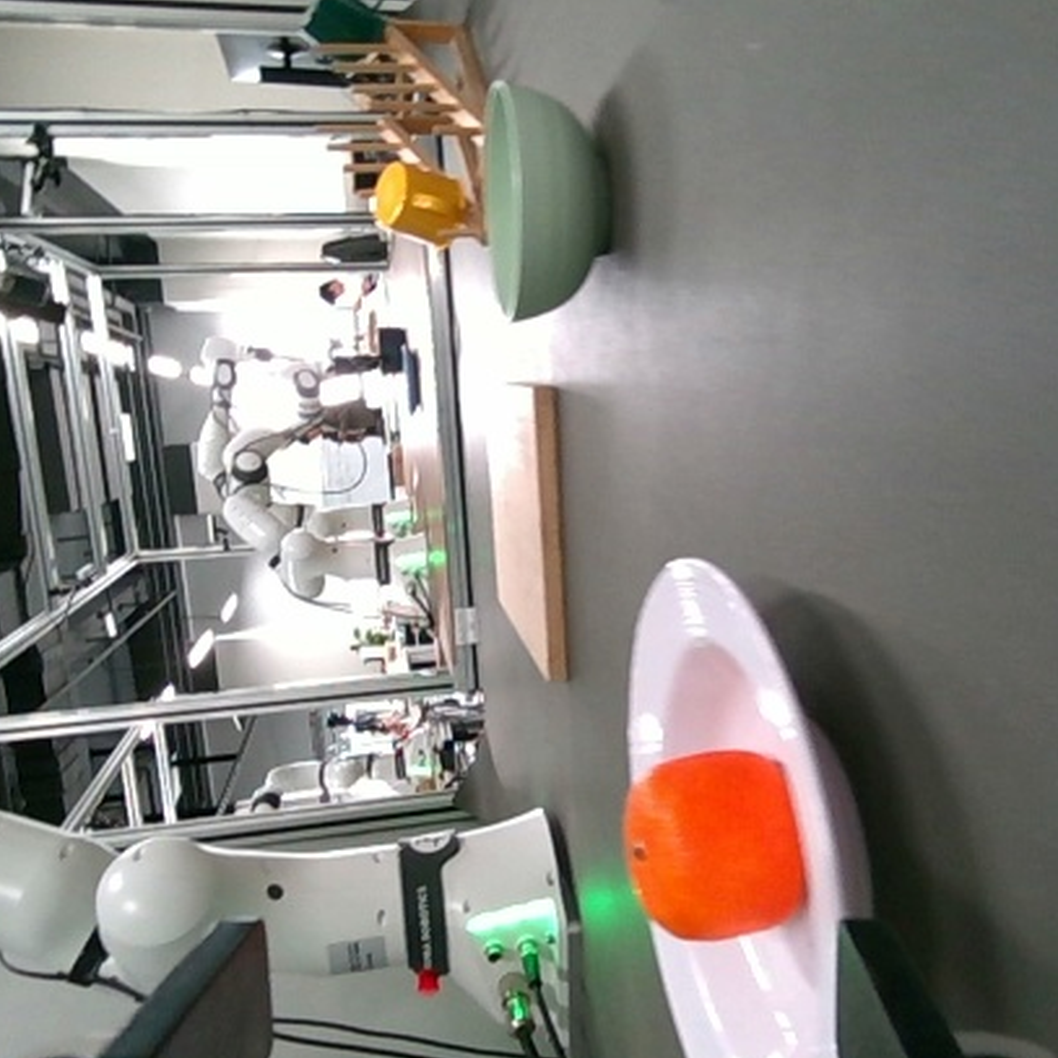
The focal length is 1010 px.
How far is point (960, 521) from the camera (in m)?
0.24
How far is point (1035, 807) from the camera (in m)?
0.22
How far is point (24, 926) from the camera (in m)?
0.83
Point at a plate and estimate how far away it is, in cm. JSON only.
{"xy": [749, 999], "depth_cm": 38.2}
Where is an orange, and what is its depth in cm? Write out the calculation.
Position in the image: (713, 856)
Endpoints: (694, 755), (730, 936)
Span in pixels = √((730 − 694)² + (936 − 755)²) = 185 px
Physical span ≈ 6.2 cm
Distance from the camera = focal length × physical span / span in pixels = 1010 × 6.2 / 185 = 33.8 cm
